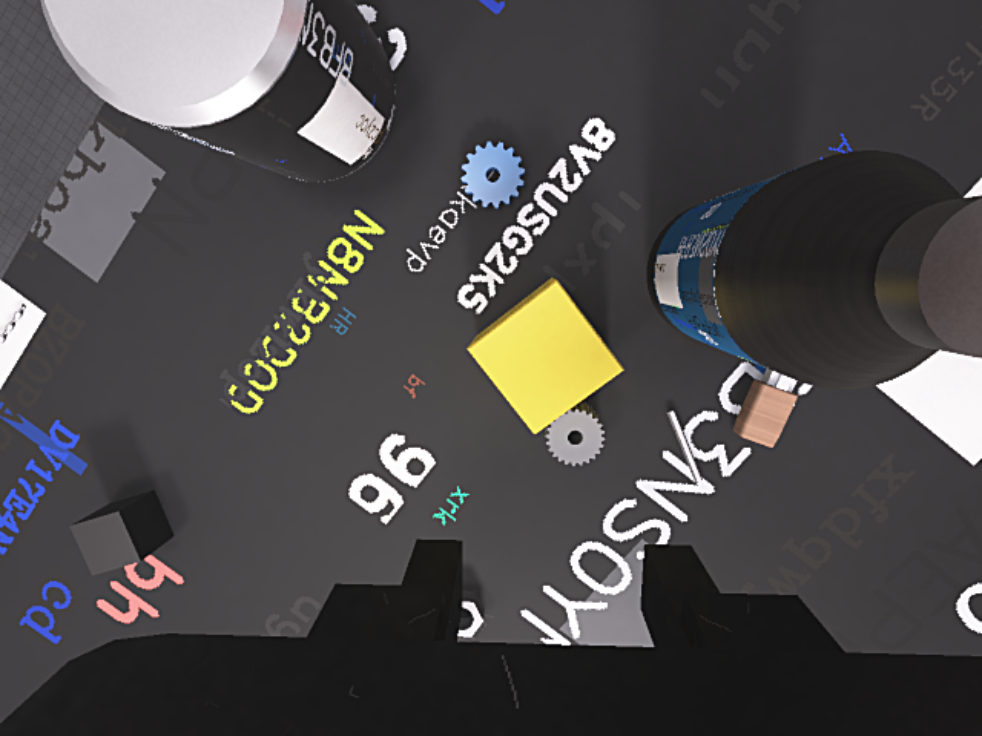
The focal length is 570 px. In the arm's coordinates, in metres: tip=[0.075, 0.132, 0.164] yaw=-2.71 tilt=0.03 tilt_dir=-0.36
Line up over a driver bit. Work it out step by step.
Driver bit: pixel (685, 445)
Where the gripper would land: (538, 418)
Offset right in the picture ≈ 0.069 m
Offset up in the picture ≈ -0.010 m
Picture right, in the arm's axes = (cos(yaw), sin(yaw)) = (cos(-2.71), sin(-2.71)) = (-0.908, -0.418)
Picture up, in the arm's axes = (-sin(yaw), cos(yaw)) = (0.418, -0.908)
Move = offset right * picture right + offset up * picture up = 0.069 * (-0.908, -0.418) + (-0.010) * (0.418, -0.908) = (-0.067, -0.020) m
Target = tip + move = (0.075, 0.132) + (-0.067, -0.020) = (0.008, 0.112) m
Distance to move = sqrt((-0.067)^2 + (-0.020)^2) = 0.070 m
Lined up already (within 0.02 m)? 0.070 >= 0.02, so no
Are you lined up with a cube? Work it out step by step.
Cube: pixel (543, 356)
Where the gripper would land: (538, 418)
Offset right in the picture ≈ 0.001 m
Offset up in the picture ≈ 0.037 m
Picture right, in the arm's axes = (cos(yaw), sin(yaw)) = (cos(-2.71), sin(-2.71)) = (-0.908, -0.418)
Picture up, in the arm's axes = (-sin(yaw), cos(yaw)) = (0.418, -0.908)
Move = offset right * picture right + offset up * picture up = 0.001 * (-0.908, -0.418) + 0.037 * (0.418, -0.908) = (0.015, -0.034) m
Target = tip + move = (0.075, 0.132) + (0.015, -0.034) = (0.090, 0.098) m
Distance to move = sqrt(0.015^2 + (-0.034)^2) = 0.037 m
Lined up (within 0.02 m)? 0.037 >= 0.02, so no
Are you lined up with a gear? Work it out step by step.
Gear: pixel (576, 440)
Where the gripper would land: (538, 418)
Offset right in the picture ≈ 0.017 m
Offset up in the picture ≈ -0.006 m
Picture right, in the arm's axes = (cos(yaw), sin(yaw)) = (cos(-2.71), sin(-2.71)) = (-0.908, -0.418)
Picture up, in the arm's axes = (-sin(yaw), cos(yaw)) = (0.418, -0.908)
Move = offset right * picture right + offset up * picture up = 0.017 * (-0.908, -0.418) + (-0.006) * (0.418, -0.908) = (-0.018, -0.002) m
Target = tip + move = (0.075, 0.132) + (-0.018, -0.002) = (0.057, 0.130) m
Distance to move = sqrt((-0.018)^2 + (-0.002)^2) = 0.018 m
Lined up (within 0.02 m)? 0.018 < 0.02, so yes
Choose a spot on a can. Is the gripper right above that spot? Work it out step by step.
Can: pixel (240, 75)
Where the gripper would land: (538, 418)
Offset right in the picture ≈ -0.083 m
Offset up in the picture ≈ 0.121 m
Picture right, in the arm's axes = (cos(yaw), sin(yaw)) = (cos(-2.71), sin(-2.71)) = (-0.908, -0.418)
Picture up, in the arm's axes = (-sin(yaw), cos(yaw)) = (0.418, -0.908)
Move = offset right * picture right + offset up * picture up = -0.083 * (-0.908, -0.418) + 0.121 * (0.418, -0.908) = (0.126, -0.075) m
Target = tip + move = (0.075, 0.132) + (0.126, -0.075) = (0.201, 0.057) m
Distance to move = sqrt(0.126^2 + (-0.075)^2) = 0.147 m
Lined up (within 0.02 m)? 0.147 >= 0.02, so no
